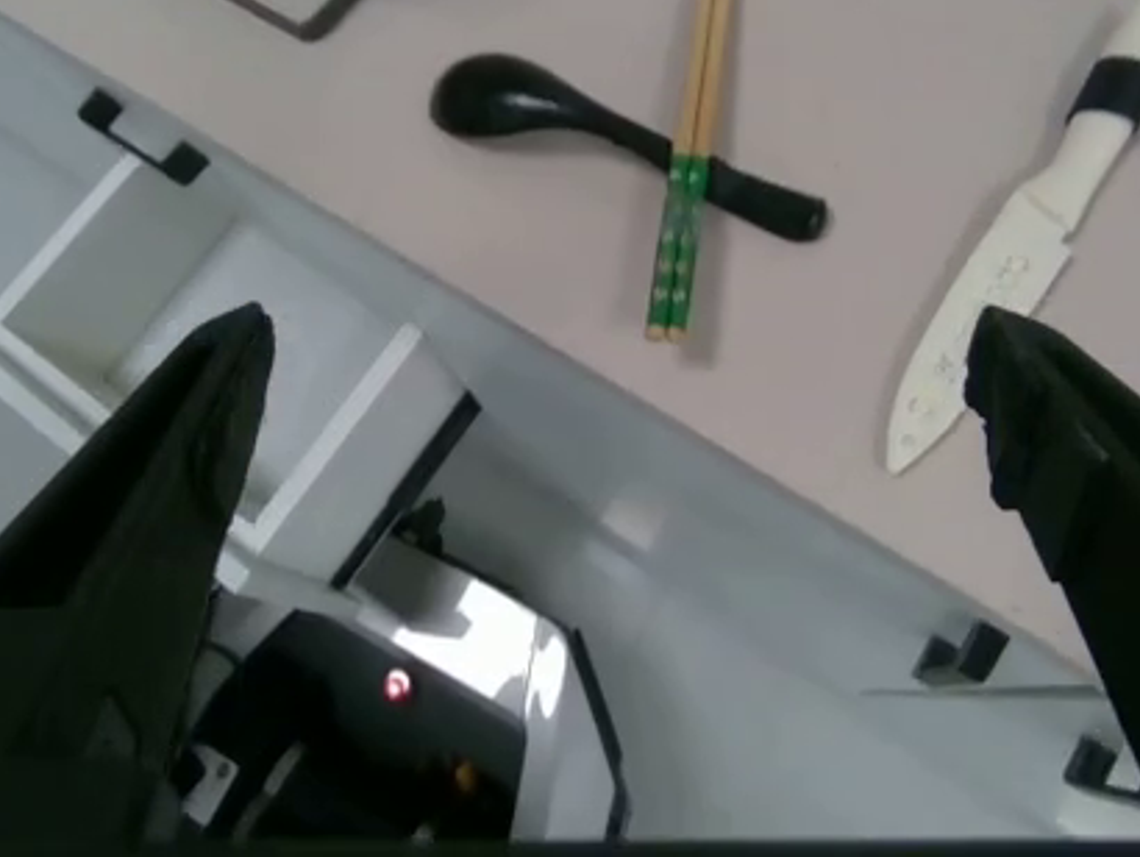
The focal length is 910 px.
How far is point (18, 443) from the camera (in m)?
1.256
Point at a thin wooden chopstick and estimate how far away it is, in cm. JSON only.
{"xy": [682, 215], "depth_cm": 31.7}
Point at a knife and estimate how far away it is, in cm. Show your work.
Position in the image: (1016, 262)
Opposite edges: (996, 219), (1064, 263)
Apparent span = √((1064 − 996)² + (263 − 219)²) = 81 px
Real span ≈ 2.7 cm
Depth = focal length × real span ÷ apparent span = 910 × 2.7 ÷ 81 = 30.3 cm
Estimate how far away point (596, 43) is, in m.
0.380
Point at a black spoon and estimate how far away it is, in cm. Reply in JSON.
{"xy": [501, 95], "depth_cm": 34.8}
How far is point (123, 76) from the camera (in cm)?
41.3
